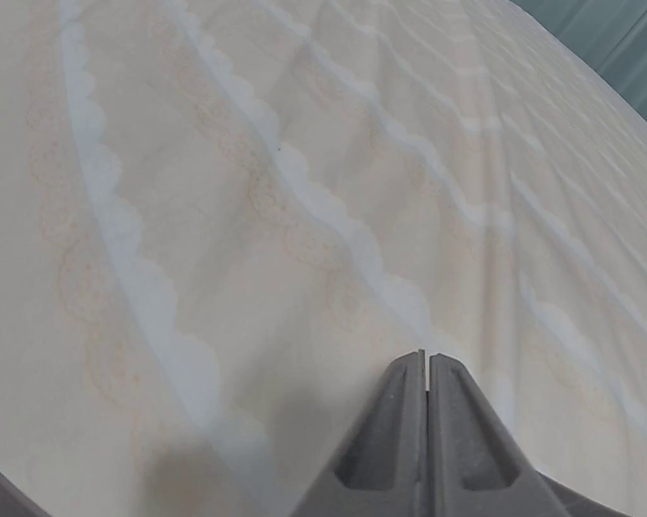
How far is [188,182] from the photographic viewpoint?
0.135 m

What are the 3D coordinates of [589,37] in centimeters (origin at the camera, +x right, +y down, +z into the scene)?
(97.5, -83.0, 79.9)

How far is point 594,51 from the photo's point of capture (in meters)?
0.812

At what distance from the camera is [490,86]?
253mm

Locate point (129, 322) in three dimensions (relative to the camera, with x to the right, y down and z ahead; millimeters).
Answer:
(-63, 22, 106)

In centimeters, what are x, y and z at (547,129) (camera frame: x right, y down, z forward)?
(22.8, -13.0, 27.2)

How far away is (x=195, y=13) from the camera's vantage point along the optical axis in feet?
0.643

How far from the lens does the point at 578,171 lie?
246 mm

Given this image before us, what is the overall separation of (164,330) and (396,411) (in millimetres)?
75

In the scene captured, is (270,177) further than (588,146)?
No

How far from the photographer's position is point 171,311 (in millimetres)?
111

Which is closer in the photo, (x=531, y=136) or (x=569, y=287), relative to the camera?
(x=569, y=287)

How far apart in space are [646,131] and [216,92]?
0.948 metres

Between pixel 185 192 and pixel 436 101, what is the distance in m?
0.189

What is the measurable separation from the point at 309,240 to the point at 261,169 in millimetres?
40

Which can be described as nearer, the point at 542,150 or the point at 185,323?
the point at 185,323

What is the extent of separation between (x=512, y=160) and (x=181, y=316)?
232 mm

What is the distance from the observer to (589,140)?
30.6 centimetres

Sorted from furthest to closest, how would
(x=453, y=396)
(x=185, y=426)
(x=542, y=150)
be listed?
(x=542, y=150) > (x=185, y=426) > (x=453, y=396)

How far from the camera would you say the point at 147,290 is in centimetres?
11.2

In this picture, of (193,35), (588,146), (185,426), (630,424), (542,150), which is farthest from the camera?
(588,146)

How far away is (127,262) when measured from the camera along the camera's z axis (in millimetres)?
114

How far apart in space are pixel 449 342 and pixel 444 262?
0.038 meters
